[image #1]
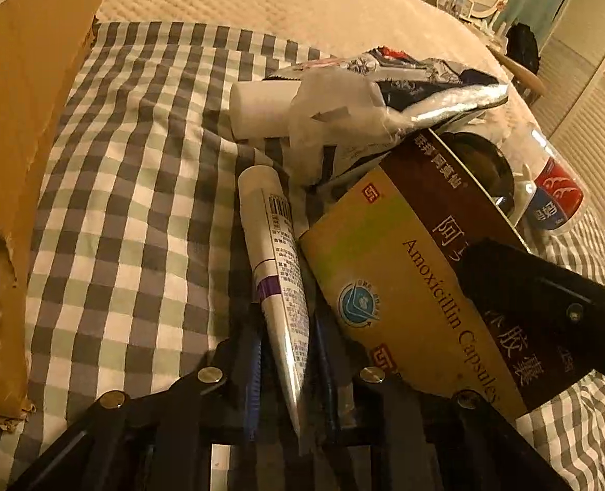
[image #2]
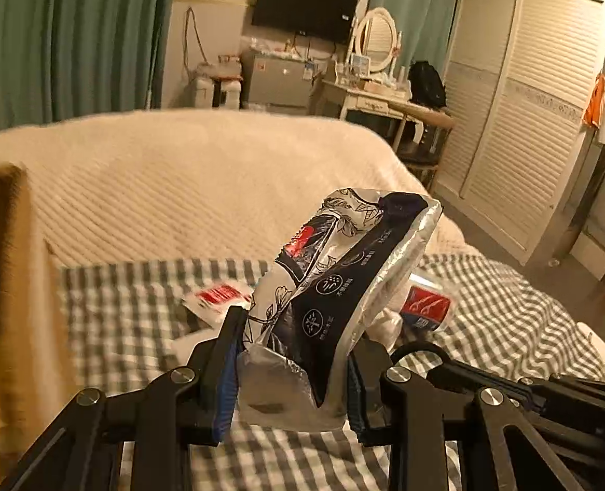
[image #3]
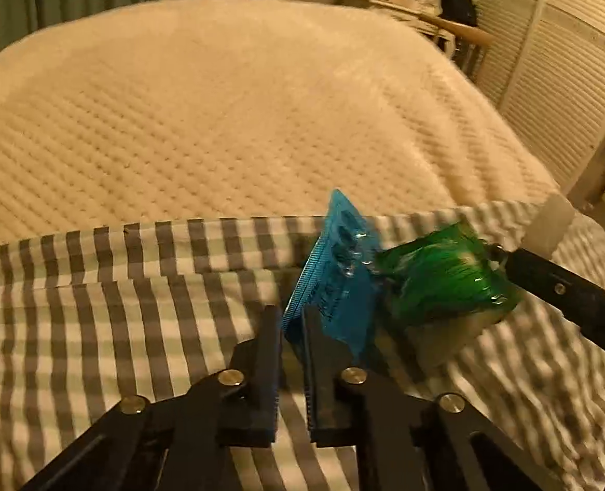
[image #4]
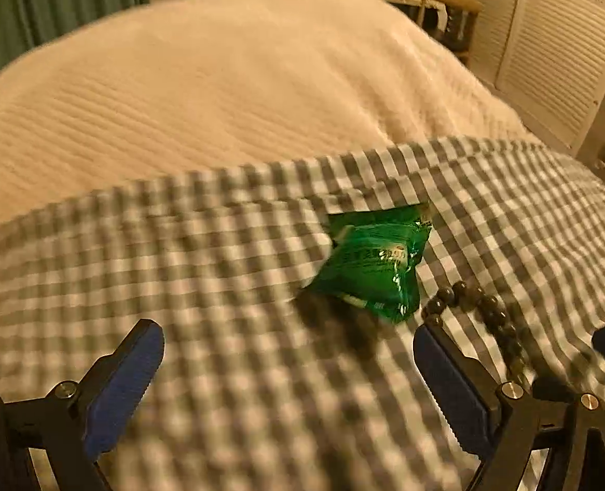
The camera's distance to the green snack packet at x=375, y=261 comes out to 16 centimetres.
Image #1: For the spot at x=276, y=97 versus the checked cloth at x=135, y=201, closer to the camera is the checked cloth at x=135, y=201.
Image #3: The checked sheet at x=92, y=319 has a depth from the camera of 13 centimetres.
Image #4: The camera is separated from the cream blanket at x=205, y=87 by 24 centimetres.
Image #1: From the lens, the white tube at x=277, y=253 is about 11 centimetres away.
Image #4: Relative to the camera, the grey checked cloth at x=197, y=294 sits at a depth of 17 centimetres.
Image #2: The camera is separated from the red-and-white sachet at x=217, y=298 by 29 centimetres.
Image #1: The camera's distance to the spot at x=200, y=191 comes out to 13 centimetres.
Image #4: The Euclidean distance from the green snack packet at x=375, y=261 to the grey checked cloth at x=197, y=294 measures 10 centimetres.
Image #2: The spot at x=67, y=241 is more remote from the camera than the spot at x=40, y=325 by 16 centimetres.
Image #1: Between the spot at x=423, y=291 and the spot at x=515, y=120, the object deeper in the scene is the spot at x=515, y=120.
